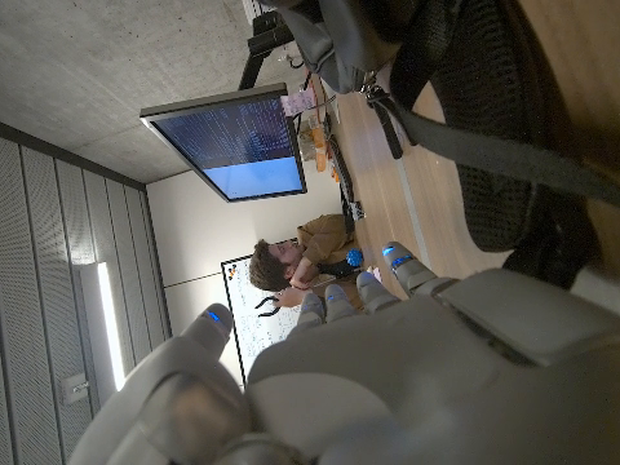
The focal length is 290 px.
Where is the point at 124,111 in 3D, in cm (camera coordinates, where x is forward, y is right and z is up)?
(155.1, -105.7, 62.9)

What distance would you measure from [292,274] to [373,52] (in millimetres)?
1204

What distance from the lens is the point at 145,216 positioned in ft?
7.74

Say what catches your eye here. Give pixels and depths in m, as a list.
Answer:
- backpack (486,116): 0.129 m

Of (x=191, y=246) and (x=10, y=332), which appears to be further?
(x=191, y=246)

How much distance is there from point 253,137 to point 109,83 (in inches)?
41.36

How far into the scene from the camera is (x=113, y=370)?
59.30 inches

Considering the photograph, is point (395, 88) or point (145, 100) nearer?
point (395, 88)

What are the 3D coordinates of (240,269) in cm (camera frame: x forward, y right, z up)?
(206.9, -52.1, -25.3)

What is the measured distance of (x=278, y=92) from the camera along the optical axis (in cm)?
67.0

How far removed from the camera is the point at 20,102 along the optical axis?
50.36 inches

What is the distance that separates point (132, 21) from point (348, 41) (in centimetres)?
135.3

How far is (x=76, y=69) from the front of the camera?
1.21 meters

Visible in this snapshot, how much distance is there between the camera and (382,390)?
0.05 meters

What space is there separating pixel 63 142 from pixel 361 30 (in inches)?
86.04

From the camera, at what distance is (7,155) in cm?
134.9

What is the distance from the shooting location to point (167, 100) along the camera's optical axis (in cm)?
156.7

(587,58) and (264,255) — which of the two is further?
(264,255)
